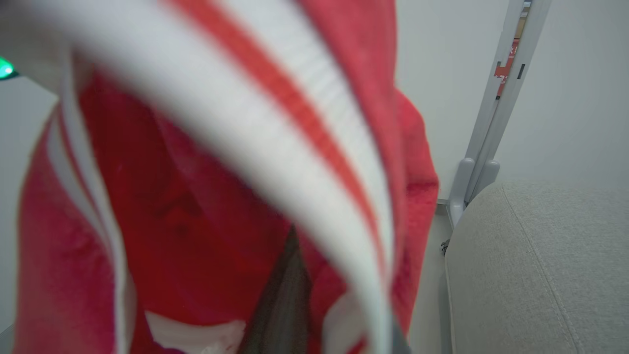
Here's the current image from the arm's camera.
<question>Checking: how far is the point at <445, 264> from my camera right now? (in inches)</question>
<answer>~20.5 inches</answer>
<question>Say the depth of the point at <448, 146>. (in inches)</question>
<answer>~27.8 inches</answer>
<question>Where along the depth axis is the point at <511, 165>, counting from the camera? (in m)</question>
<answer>~0.679 metres</answer>
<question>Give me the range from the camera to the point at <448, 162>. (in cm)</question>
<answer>~72.9 centimetres</answer>
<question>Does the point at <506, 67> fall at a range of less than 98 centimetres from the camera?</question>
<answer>yes</answer>
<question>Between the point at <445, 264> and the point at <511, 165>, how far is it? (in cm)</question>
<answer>~39.1 centimetres</answer>
